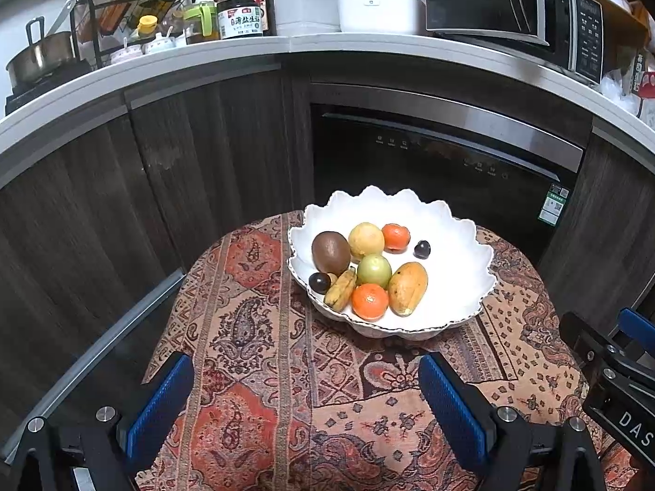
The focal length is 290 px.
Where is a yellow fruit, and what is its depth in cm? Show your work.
Position in the image: (365, 240)
Endpoints: (349, 243), (383, 234)
Apparent size = √((383 - 349)² + (243 - 234)²) = 35 px
Actual size ≈ 5.1 cm
Distance from the camera = focal length × actual size / apparent size = 290 × 5.1 / 35 = 42.3 cm
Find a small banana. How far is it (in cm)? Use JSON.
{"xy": [338, 295], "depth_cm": 33.0}
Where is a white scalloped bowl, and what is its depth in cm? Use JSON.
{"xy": [461, 280], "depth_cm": 36.7}
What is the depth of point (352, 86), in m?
0.50
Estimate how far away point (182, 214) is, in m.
0.48
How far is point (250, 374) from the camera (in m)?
0.31
